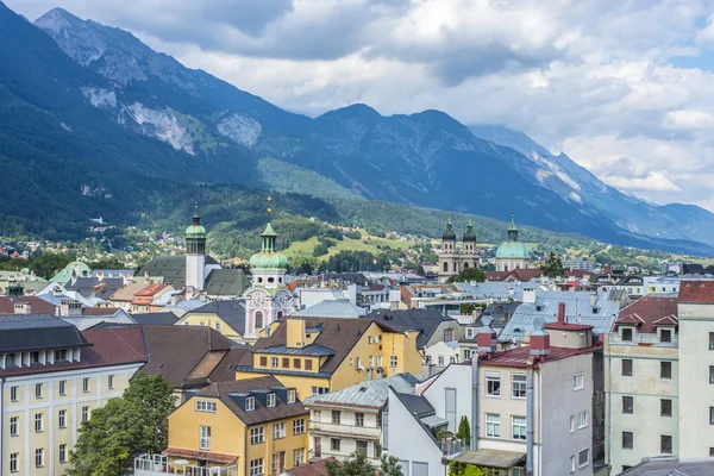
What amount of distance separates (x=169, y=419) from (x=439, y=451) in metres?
21.7

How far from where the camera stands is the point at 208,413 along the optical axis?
6159 cm

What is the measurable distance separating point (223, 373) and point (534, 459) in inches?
1462

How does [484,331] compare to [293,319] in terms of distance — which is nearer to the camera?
[484,331]

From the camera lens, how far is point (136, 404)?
67375 mm

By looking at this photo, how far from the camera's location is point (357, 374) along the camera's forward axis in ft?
241

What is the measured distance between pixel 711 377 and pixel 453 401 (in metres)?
15.2

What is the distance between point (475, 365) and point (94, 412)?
31146 mm

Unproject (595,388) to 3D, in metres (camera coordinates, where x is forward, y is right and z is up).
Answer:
(58.50, 15.44, -9.74)

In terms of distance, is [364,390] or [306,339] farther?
[306,339]

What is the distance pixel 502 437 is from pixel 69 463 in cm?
3766

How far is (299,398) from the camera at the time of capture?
231 feet

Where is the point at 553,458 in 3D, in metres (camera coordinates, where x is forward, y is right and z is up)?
(50.25, 10.95, -12.27)

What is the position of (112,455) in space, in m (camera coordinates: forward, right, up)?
(64.38, -17.42, -15.47)

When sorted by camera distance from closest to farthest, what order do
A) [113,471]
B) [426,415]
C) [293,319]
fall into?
[426,415] → [113,471] → [293,319]

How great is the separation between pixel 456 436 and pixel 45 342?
117 feet

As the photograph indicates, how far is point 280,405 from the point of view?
6562 centimetres

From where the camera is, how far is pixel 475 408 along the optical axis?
5112 centimetres

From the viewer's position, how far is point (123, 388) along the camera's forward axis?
256 feet

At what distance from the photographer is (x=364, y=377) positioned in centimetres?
7419

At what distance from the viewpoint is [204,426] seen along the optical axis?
61.9 metres

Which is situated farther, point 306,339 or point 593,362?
point 306,339

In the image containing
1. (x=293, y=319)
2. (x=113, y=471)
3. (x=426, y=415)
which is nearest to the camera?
(x=426, y=415)
